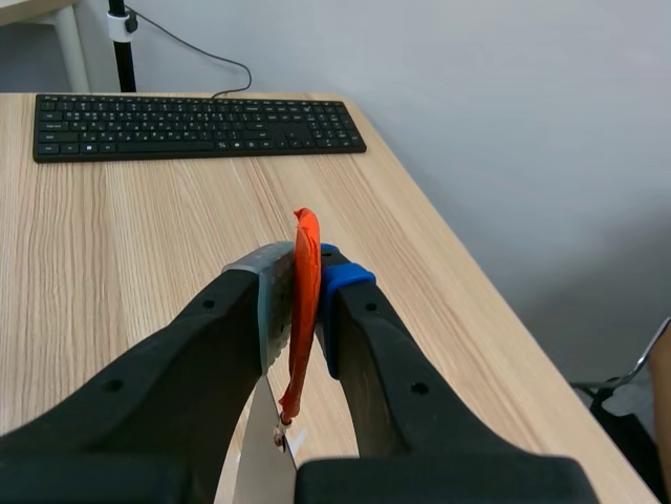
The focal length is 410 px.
From the camera, how far is the black keyboard at (194, 126)? Answer: 0.534 m
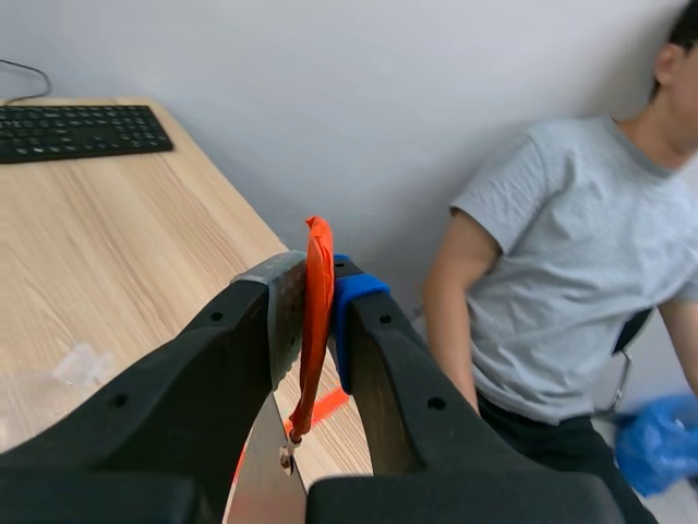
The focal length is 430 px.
From the camera, how far is the point at (587, 389)? Answer: 0.819 m
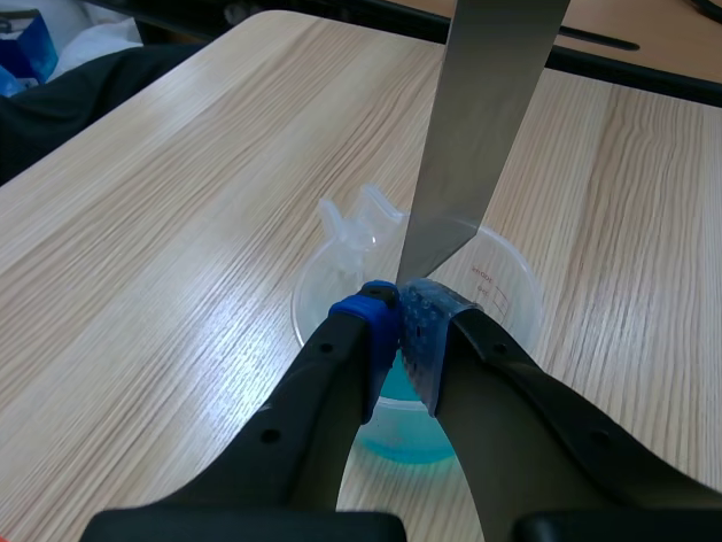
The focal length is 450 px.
From the camera, how far is the point at (412, 156)? Answer: 0.366 m
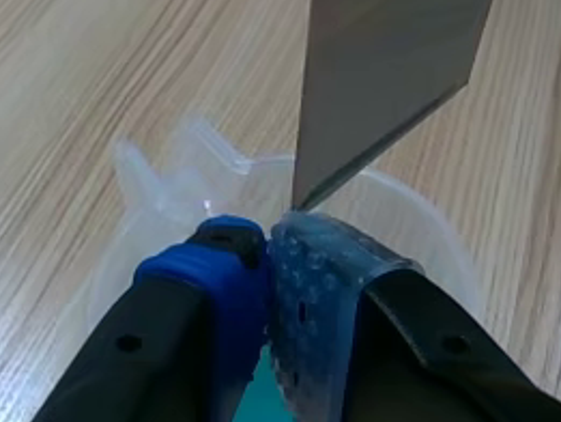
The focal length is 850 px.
From the camera, how far is the point at (467, 371)? Answer: 0.087 m
